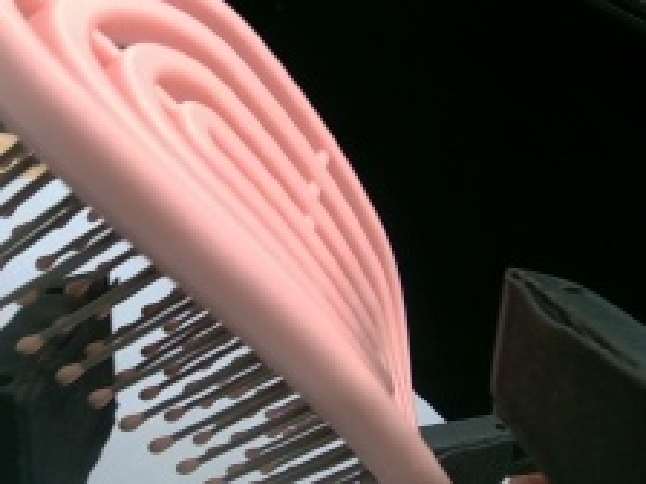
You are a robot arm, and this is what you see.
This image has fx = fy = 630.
How far is the point at x=425, y=82 located from the point at x=465, y=335? [cm] Roughly is fine. Just the number. 48
What depth does the camera see the point at x=318, y=41 at? [cm] Roughly is fine. Just the number. 139
Which is farther from the spot the photo was taken from, the point at x=586, y=387 or the point at x=465, y=335? point at x=465, y=335
From where this photo was taken, how far away is the point at x=390, y=422? [cm] Roughly is fine. Just the number. 8
What is the depth value of the point at x=38, y=7? [cm] Roughly is fine. Just the number. 7
is the camera less than 200 centimetres away from the point at x=425, y=82 Yes.
What is the distance between the point at x=318, y=41 and the point at x=38, y=7, measured point to point? [cm] Roughly is fine. Just the number. 138
what depth is the point at x=621, y=453 at
[cm] Roughly is fine. Just the number. 8
